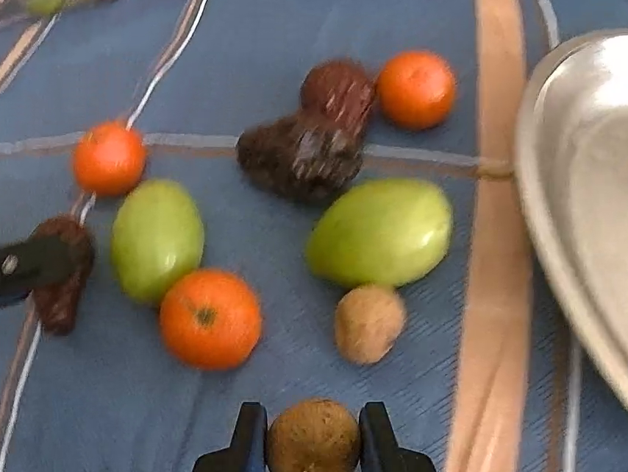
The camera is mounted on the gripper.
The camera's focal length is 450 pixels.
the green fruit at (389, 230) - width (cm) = 4.8
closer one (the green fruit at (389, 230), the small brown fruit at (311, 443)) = small brown fruit
